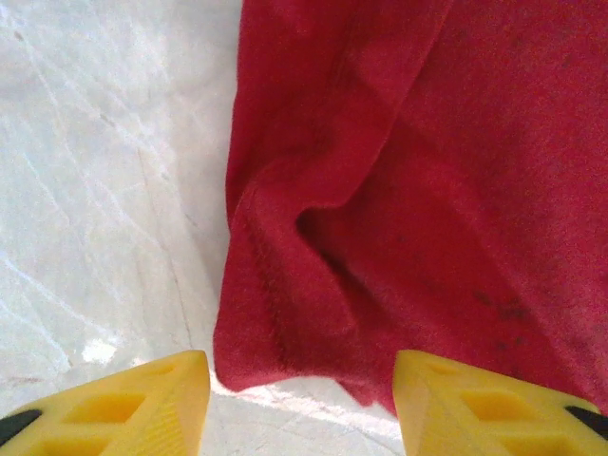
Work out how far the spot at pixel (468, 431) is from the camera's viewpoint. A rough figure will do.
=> 6 cm.
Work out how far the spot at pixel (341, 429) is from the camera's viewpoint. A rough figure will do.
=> 14 cm.
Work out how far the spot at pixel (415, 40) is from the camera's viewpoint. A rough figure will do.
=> 11 cm.
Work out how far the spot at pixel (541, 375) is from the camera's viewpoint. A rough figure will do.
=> 13 cm.
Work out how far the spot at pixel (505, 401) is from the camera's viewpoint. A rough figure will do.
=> 7 cm.
